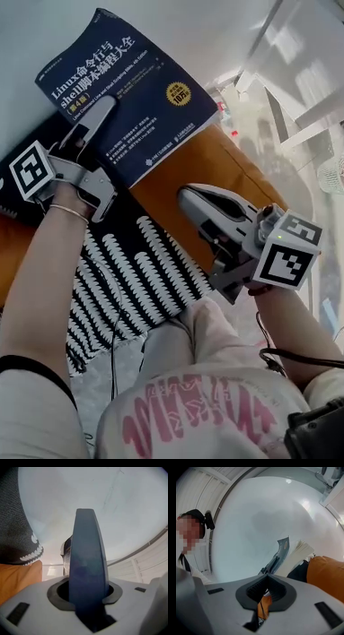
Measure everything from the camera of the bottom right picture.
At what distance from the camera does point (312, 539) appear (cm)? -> 25.0
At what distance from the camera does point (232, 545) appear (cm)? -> 61.9
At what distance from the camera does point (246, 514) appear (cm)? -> 46.5
